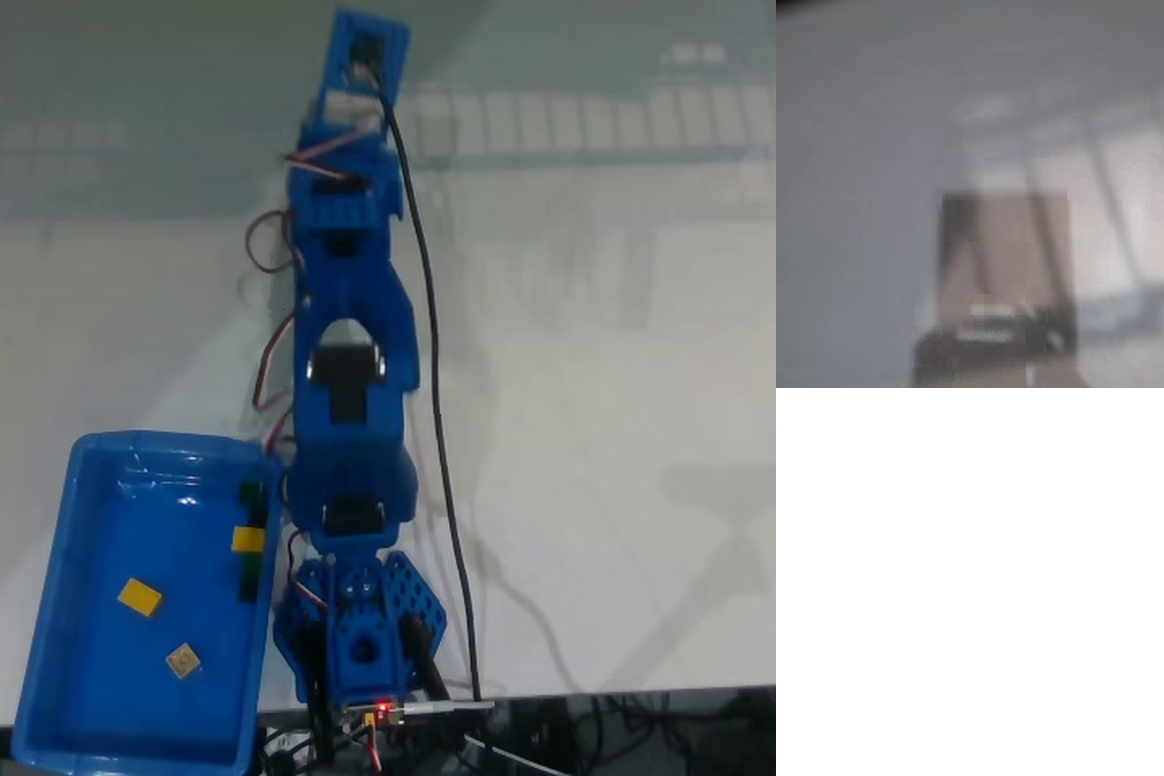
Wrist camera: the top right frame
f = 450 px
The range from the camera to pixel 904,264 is 19.6 cm.
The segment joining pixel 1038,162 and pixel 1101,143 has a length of 2.8 cm.
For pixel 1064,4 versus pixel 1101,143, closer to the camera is pixel 1101,143.
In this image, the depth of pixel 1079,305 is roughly 16.4 cm.
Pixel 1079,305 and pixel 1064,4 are 14.2 cm apart.
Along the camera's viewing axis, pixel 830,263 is 21.0 cm out.
